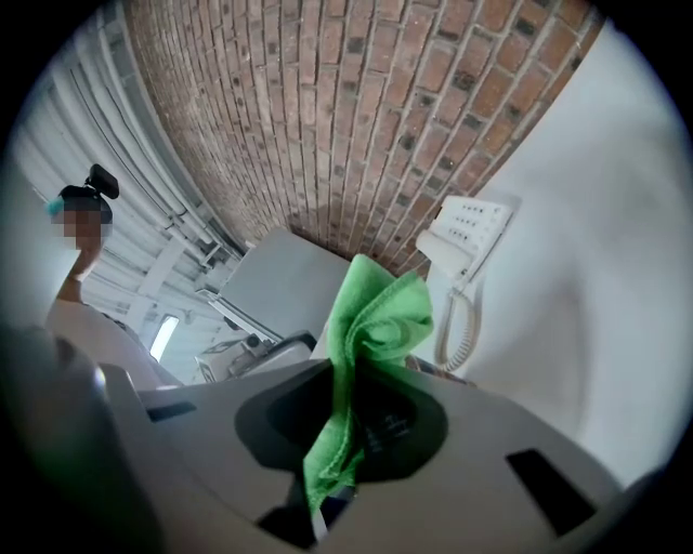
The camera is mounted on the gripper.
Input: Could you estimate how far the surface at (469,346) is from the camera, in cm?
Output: 19
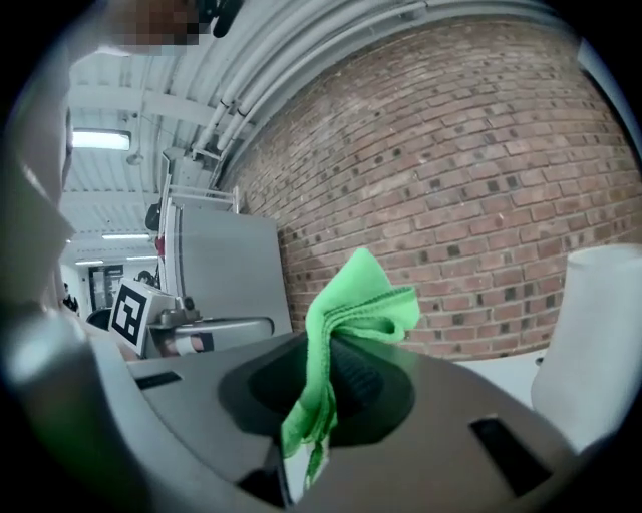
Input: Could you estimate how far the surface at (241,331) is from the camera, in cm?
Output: 14
